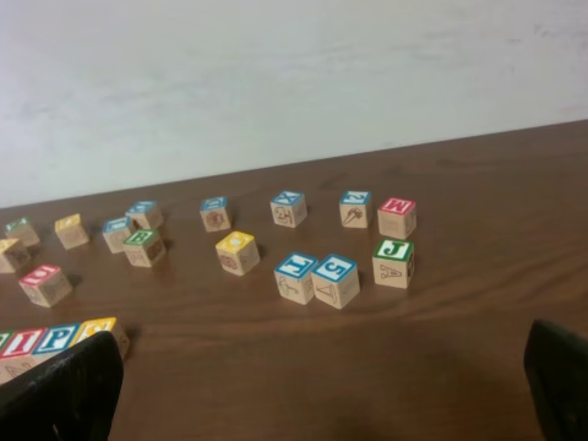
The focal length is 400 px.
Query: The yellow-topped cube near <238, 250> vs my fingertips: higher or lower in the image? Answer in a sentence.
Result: The yellow-topped cube near <238, 250> is higher in the image.
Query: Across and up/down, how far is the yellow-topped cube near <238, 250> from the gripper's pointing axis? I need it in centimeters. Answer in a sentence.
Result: Aligning the claw with the yellow-topped cube near <238, 250> in the tool frame takes 7.5 centimetres left and 11.7 centimetres down.
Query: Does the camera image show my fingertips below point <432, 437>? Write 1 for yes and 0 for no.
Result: 0.
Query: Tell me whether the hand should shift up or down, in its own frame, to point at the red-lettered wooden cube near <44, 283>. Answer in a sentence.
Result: For pointing at the red-lettered wooden cube near <44, 283>, the required vertical shift in the gripper's own frame is down.
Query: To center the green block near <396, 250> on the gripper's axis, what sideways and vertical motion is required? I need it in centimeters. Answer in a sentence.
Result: In the gripper's frame, pointing the fingers straight at the green block near <396, 250> calls for a shift of 6.9 centimetres right and 9.7 centimetres down.
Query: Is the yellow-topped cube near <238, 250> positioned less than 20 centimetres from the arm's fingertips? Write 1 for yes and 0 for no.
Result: 0
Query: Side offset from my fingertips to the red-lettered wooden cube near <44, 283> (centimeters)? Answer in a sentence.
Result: The side-to-side move that centers the gripper on the red-lettered wooden cube near <44, 283> is 27.1 centimetres left.
